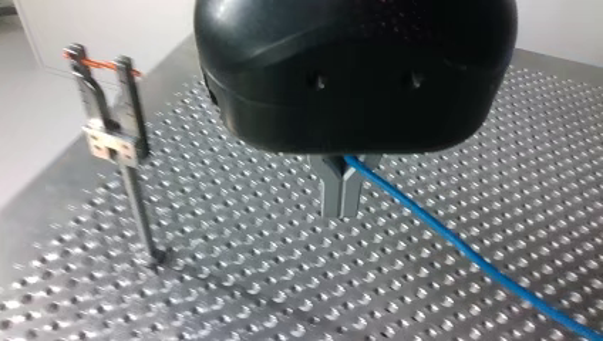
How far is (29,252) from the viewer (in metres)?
0.32

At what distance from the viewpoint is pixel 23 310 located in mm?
290

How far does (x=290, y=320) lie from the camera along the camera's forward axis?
306mm

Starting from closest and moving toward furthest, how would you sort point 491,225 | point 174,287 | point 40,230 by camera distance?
1. point 174,287
2. point 40,230
3. point 491,225

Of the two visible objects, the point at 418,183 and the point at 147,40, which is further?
the point at 147,40

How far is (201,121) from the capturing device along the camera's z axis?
45.3 cm

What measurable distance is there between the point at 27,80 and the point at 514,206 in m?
1.80

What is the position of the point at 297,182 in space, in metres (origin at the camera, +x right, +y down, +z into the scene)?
(-0.007, 0.002, 0.408)

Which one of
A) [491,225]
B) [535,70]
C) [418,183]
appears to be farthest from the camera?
[535,70]

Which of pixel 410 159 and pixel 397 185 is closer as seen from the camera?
pixel 397 185

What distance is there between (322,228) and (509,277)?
157 mm

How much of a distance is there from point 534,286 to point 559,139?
0.23m

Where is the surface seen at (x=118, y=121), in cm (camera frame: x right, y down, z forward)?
(-10.4, -3.3, 24.2)

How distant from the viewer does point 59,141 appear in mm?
1437

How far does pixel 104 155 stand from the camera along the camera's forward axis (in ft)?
0.81

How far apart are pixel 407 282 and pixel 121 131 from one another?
0.23m

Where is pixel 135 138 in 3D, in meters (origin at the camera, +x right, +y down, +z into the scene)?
(-0.092, -0.023, 0.236)

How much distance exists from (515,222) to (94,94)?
0.36 metres

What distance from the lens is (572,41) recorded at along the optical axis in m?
1.04

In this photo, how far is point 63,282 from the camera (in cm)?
30.8

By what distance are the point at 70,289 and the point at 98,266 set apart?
24 millimetres

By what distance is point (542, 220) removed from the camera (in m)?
0.40

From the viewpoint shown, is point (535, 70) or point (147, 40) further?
point (147, 40)
